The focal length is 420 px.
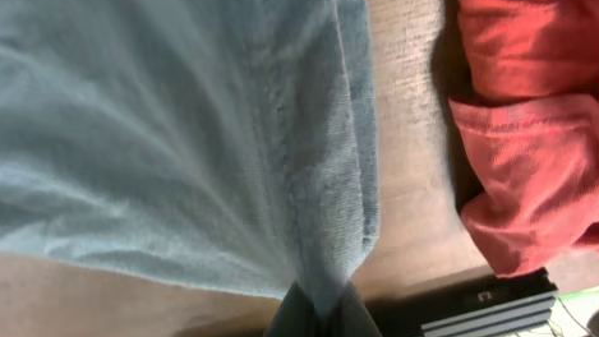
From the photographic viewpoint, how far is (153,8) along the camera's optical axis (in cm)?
15.1

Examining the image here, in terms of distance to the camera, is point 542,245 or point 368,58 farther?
point 542,245

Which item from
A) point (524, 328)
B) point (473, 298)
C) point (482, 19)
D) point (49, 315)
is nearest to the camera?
point (482, 19)

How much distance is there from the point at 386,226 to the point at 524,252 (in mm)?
74

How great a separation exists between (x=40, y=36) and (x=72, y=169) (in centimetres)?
6.4

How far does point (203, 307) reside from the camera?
11.19 inches

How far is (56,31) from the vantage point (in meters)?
0.15

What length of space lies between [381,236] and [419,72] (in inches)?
4.45

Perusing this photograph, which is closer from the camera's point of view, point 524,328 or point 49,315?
point 49,315

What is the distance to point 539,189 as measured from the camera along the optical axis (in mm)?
173

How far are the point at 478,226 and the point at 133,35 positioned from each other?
0.19m

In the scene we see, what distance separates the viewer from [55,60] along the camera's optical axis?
16.3 cm

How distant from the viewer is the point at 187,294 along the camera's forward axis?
0.27m

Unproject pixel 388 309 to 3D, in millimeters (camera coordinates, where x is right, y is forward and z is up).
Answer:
(68, 313, -106)

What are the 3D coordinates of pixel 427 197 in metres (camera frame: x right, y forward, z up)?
(0.072, 0.231, -0.016)

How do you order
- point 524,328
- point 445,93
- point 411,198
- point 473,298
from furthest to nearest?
point 524,328 > point 473,298 > point 411,198 > point 445,93

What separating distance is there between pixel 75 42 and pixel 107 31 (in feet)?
0.04

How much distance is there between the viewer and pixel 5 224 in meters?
0.21

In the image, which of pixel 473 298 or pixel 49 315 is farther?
pixel 473 298

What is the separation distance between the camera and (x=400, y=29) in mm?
161

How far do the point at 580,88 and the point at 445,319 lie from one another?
8.32 inches

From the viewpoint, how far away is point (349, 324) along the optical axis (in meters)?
0.07

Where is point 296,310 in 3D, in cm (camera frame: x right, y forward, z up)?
(0.0, 7.6, -2.6)
